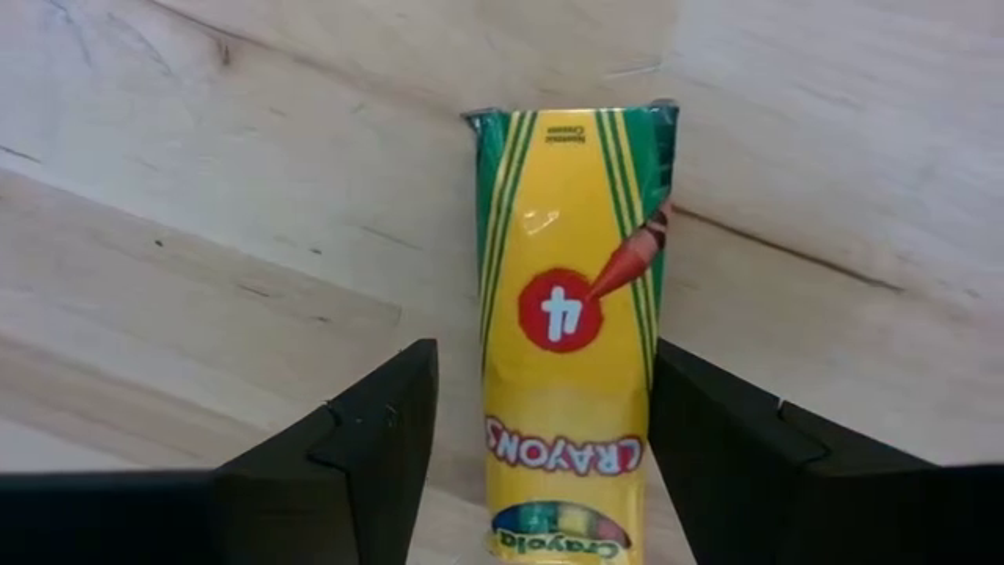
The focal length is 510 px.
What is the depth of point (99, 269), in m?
0.130
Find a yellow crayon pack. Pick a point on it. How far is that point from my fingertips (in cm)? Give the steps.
Where the fingertips would meet: pixel (549, 365), depth: about 10.9 cm
Yellow crayon pack: pixel (573, 164), depth: about 8.7 cm
Ahead = object depth - fingertip depth = 8.7 - 10.9 = -2.2 cm
Right of the fingertips: about 0.2 cm
Down from the fingertips: about -3.8 cm
Straight-line distance = sqrt(ahead^2 + right^2 + down^2) = sqrt((-2.2)^2 + 0.2^2 + (-3.8)^2) = 4.4 cm
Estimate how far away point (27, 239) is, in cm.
13.0
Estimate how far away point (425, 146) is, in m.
0.111
